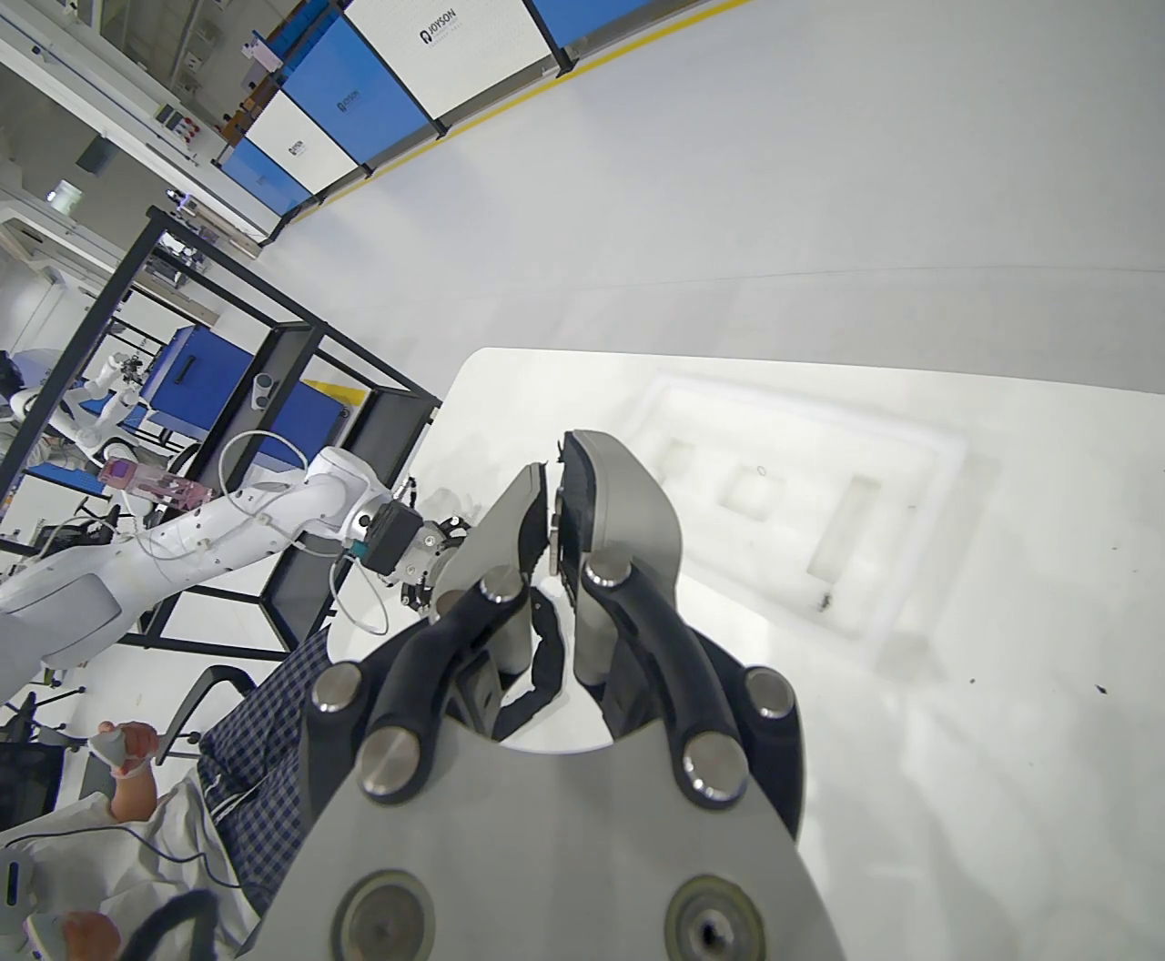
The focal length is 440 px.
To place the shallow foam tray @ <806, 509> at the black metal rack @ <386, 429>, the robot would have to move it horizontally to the left in the image.
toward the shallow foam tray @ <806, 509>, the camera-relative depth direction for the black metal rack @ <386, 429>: closer
